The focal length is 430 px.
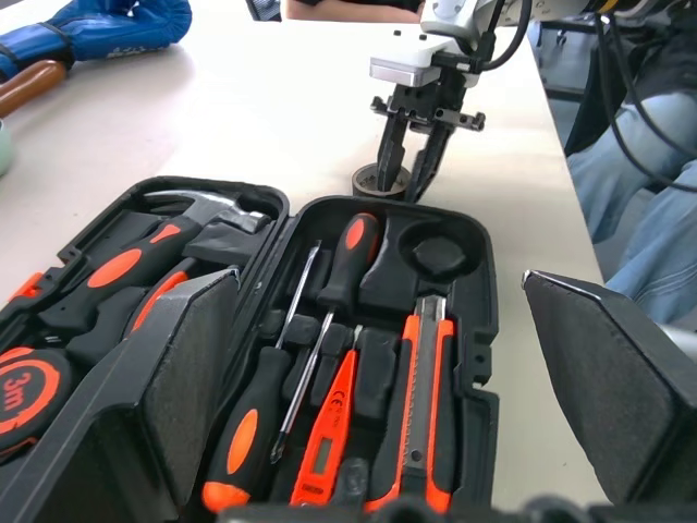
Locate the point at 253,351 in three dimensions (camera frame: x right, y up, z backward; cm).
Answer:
(-5.3, -4.8, -23.9)

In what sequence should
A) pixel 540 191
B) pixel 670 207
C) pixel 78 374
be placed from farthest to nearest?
1. pixel 670 207
2. pixel 540 191
3. pixel 78 374

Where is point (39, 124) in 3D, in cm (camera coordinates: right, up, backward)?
(-35.3, 16.1, -48.9)

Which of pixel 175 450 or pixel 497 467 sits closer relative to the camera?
pixel 175 450

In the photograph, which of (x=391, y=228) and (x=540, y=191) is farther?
(x=540, y=191)

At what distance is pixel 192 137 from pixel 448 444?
1.283ft

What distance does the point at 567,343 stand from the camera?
0.270 feet

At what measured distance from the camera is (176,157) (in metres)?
0.426

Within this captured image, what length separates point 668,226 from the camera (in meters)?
0.764

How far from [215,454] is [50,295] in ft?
0.513

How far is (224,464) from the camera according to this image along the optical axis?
0.194 meters

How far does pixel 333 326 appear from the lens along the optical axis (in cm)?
24.9

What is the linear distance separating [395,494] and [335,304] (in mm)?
110

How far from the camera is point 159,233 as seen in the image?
303mm

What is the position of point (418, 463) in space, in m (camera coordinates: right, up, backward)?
(0.032, -0.091, -0.197)

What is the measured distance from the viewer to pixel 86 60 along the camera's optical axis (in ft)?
1.963

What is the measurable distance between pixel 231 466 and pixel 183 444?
0.462 ft

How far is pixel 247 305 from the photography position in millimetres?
254

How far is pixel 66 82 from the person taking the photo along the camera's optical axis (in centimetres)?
56.8

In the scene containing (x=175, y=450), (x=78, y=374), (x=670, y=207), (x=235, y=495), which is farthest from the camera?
(x=670, y=207)

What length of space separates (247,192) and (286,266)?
8.8 centimetres

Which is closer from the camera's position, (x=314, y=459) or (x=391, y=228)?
(x=314, y=459)
